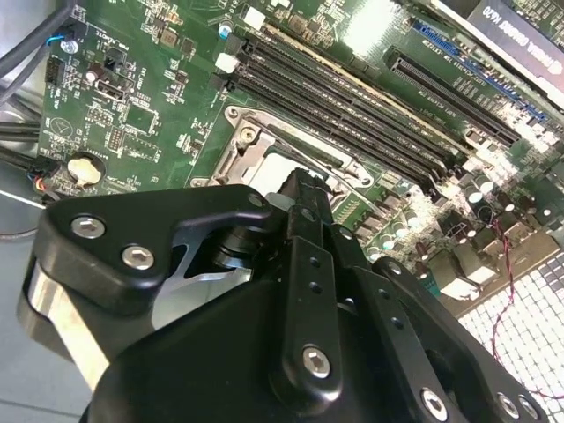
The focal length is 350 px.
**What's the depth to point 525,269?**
8.9 in

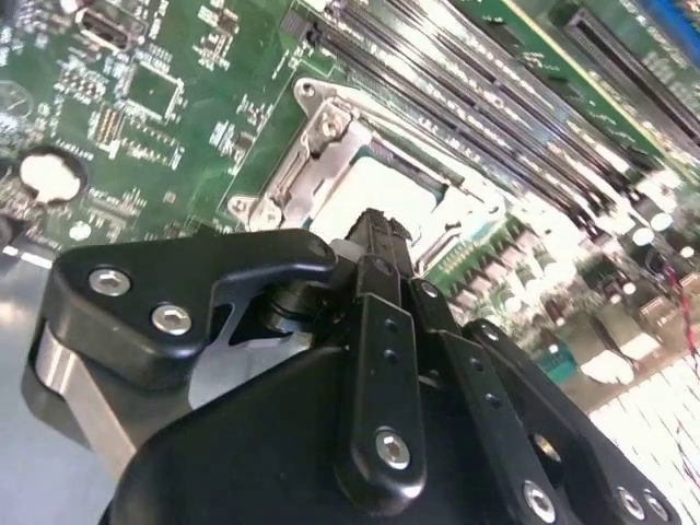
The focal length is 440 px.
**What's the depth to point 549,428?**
3.7 in

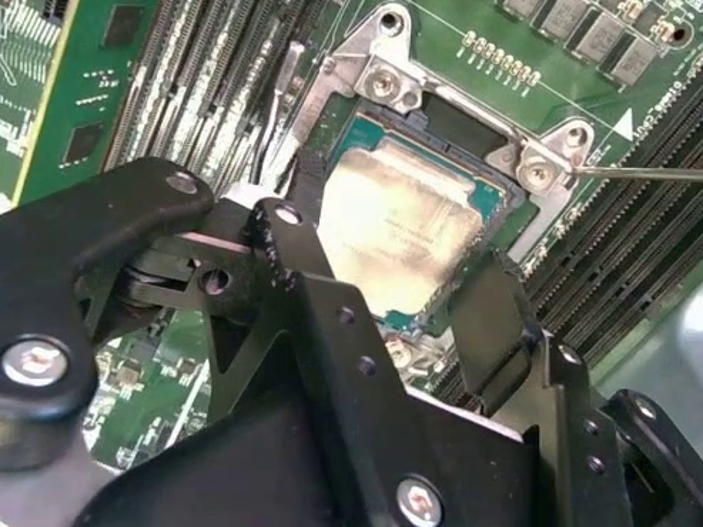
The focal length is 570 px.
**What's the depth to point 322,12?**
5.2 in

